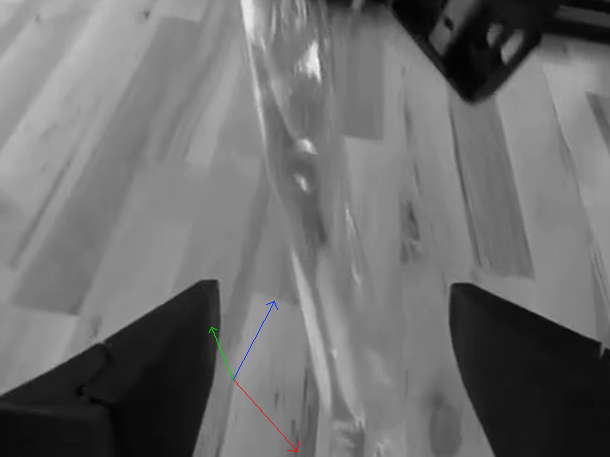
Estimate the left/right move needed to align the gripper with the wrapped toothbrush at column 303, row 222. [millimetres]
Left: 7 millimetres

